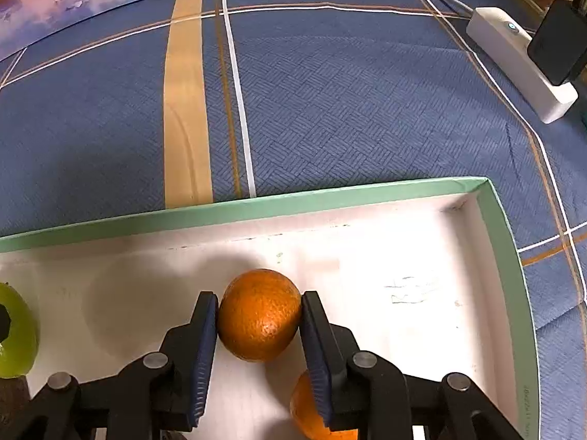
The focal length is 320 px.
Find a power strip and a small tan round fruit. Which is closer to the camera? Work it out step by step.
Power strip: pixel (491, 27), depth ≈ 17.4 cm
Small tan round fruit: pixel (261, 308), depth ≈ 10.3 cm
Comparison: 10.3 < 17.4
Answer: small tan round fruit
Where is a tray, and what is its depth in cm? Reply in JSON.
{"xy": [416, 266], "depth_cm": 13.5}
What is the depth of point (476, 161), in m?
0.151
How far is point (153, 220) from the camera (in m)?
0.129
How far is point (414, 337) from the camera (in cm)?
12.3
